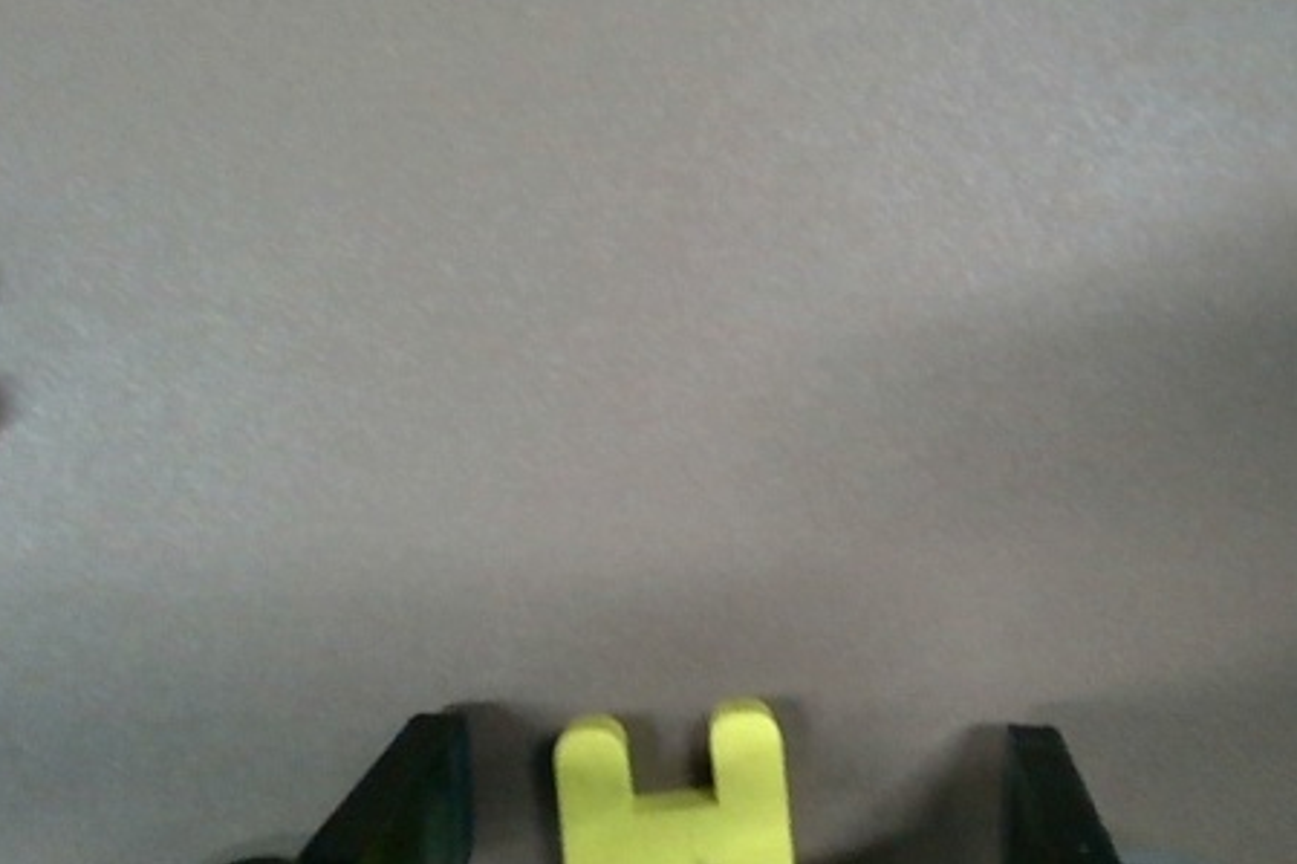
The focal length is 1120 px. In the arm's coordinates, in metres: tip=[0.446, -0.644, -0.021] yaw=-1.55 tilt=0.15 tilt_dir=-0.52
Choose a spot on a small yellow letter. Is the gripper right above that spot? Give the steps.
Small yellow letter: pixel (631, 839)
Spot straight below the gripper: (739, 797)
Error right in the picture ≈ -0.014 m
Error up in the picture ≈ 0.002 m
Picture right, in the arm's axes = (cos(yaw), sin(yaw)) = (cos(-1.55), sin(-1.55)) = (0.021, -1.000)
Picture up, in the arm's axes = (-sin(yaw), cos(yaw)) = (1.000, 0.021)
Move = error right × picture right + error up × picture up = -0.014 × (0.021, -1.000) + 0.002 × (1.000, 0.021) = (0.002, 0.014) m
Target = tip + move = (0.446, -0.644) + (0.002, 0.014) = (0.448, -0.630) m
Length of the move = √(0.002² + 0.014²) = 0.014 m
Lined up (within 0.02 m)? 0.014 < 0.02, so yes
